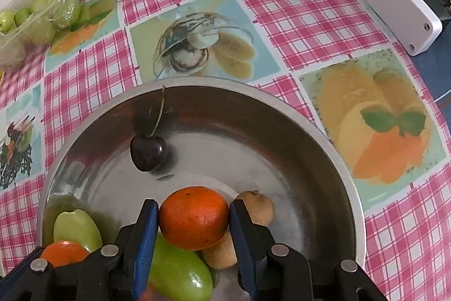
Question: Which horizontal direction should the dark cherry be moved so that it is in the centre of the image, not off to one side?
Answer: right

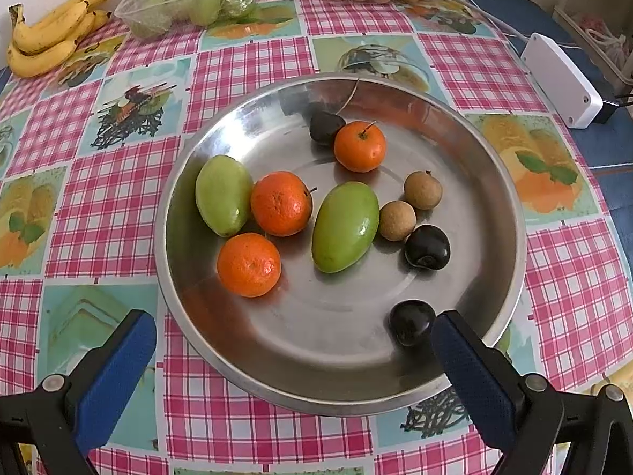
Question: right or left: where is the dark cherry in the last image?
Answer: right

